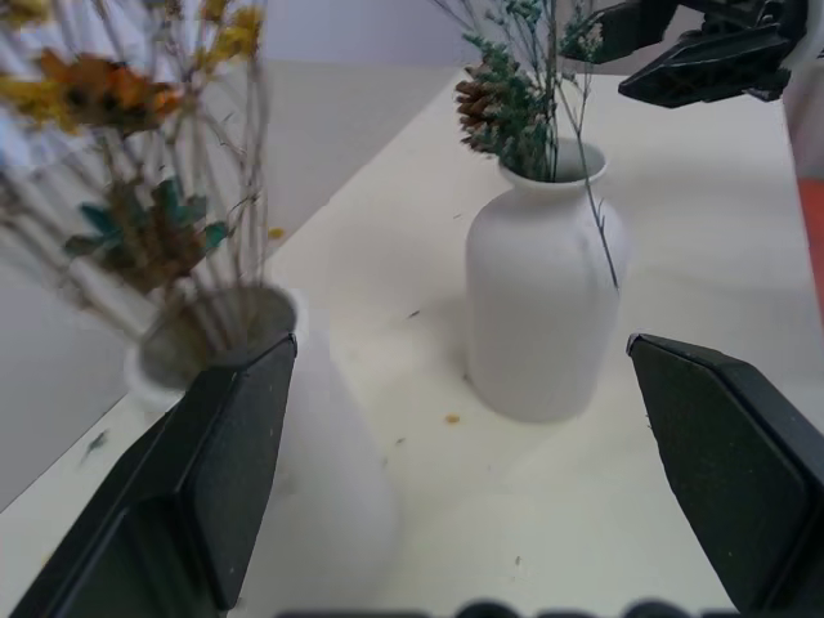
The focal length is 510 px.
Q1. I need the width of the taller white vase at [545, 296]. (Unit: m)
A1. 0.065 m

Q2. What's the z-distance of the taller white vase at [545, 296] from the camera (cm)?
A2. 22.3 cm

